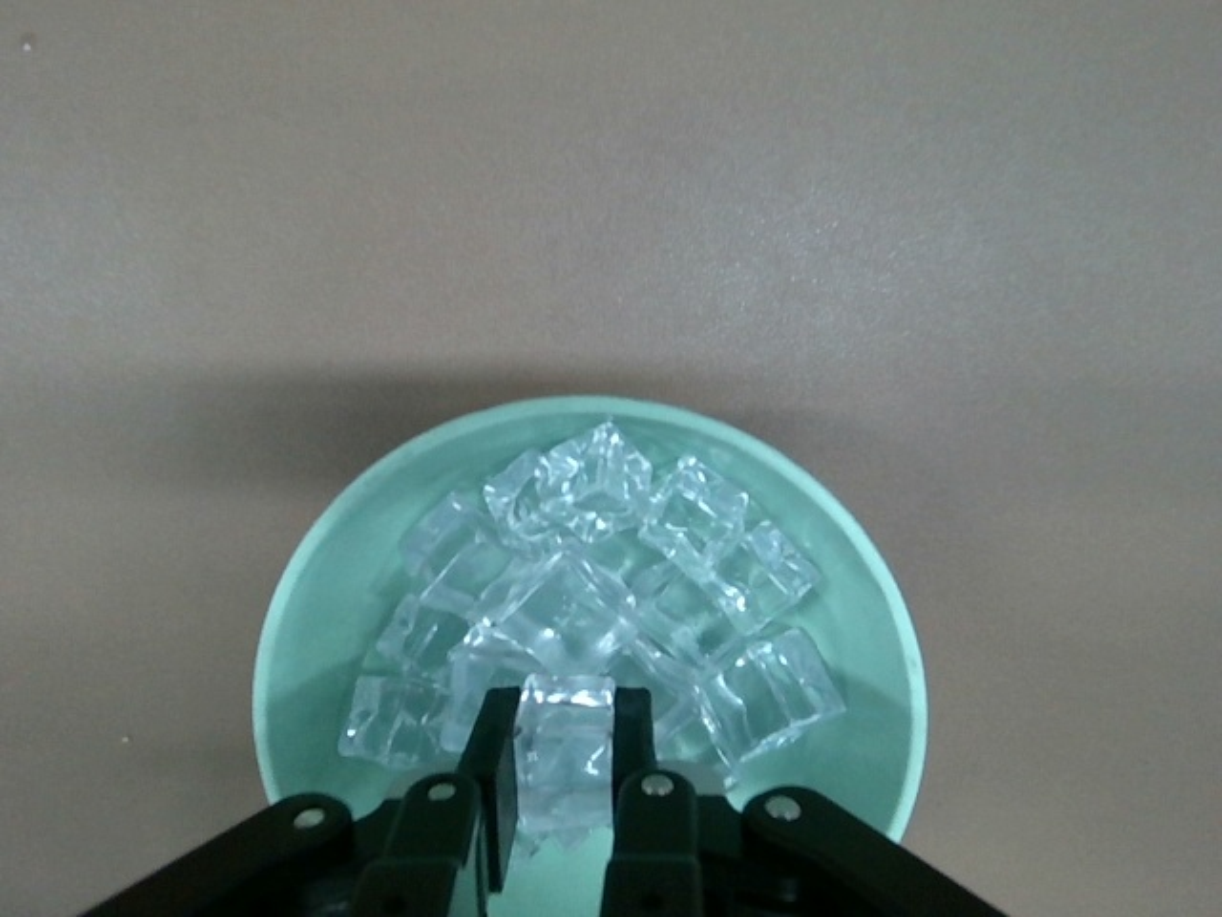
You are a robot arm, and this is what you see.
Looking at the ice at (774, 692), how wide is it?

2.9 centimeters

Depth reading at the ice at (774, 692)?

16.9 centimeters

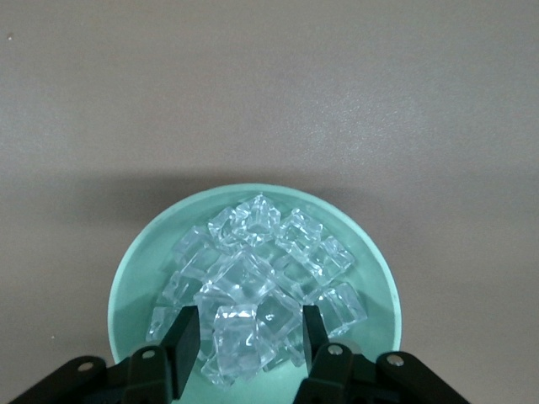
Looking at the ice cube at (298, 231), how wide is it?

2.2 centimeters

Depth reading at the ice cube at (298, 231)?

16.7 centimeters

